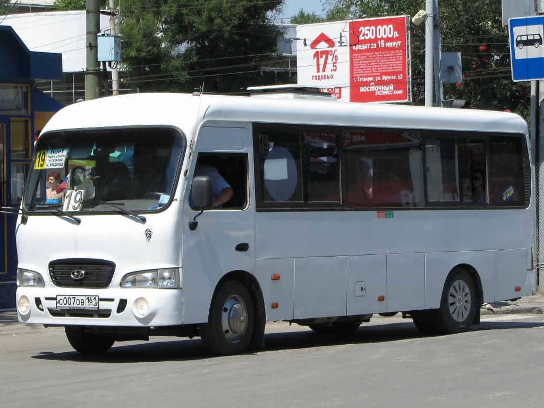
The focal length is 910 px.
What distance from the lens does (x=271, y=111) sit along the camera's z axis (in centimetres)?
1026

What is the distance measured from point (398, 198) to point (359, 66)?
60.9 feet

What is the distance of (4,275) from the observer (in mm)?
14195

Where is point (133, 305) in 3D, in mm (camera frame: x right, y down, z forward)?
(-1356, 993, 8891)

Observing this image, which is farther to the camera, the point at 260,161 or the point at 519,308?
the point at 519,308

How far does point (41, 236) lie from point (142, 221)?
48.1 inches

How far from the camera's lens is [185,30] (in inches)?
1656

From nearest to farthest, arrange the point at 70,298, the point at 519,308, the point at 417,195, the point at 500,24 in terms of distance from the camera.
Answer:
the point at 70,298, the point at 417,195, the point at 519,308, the point at 500,24

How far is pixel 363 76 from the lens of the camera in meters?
29.6

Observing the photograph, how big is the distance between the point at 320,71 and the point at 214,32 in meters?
12.2

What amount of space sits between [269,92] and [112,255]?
150 inches

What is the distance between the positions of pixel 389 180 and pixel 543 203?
749 centimetres

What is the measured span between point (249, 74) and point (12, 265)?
28776mm

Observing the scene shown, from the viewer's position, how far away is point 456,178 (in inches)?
487

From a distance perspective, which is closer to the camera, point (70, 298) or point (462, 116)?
point (70, 298)

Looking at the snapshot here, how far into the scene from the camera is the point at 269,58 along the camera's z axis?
140 feet

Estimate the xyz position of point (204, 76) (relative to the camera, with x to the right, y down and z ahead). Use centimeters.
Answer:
(-309, -588, 4187)

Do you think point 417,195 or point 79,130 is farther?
point 417,195

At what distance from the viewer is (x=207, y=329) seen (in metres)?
9.40

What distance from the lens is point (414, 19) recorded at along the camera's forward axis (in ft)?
68.5

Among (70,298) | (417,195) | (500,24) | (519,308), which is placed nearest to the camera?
(70,298)

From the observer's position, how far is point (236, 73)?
41.8 metres

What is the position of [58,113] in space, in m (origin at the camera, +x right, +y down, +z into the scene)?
(-2.36, -1.00, 10.09)
